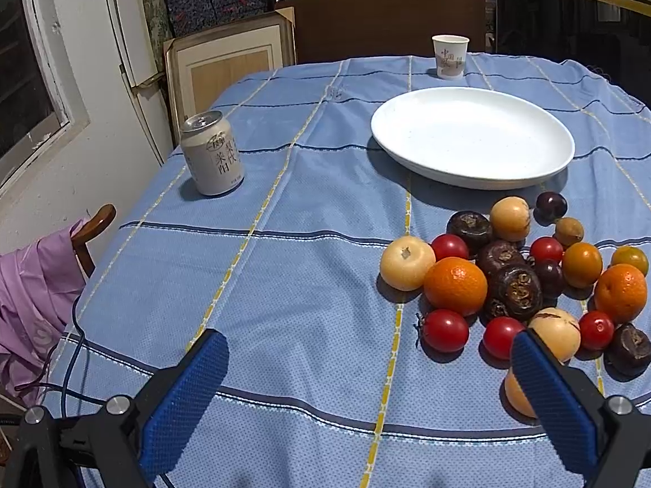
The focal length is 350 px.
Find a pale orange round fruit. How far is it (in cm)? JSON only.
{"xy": [456, 286], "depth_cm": 22.7}
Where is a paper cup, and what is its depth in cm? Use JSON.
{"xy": [450, 47], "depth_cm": 57.5}
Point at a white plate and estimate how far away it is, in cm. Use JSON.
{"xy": [459, 136], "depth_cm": 43.5}
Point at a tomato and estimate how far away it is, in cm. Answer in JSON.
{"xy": [500, 334], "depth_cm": 21.1}
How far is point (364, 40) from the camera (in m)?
1.31
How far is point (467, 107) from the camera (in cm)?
48.5
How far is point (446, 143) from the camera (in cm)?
42.2
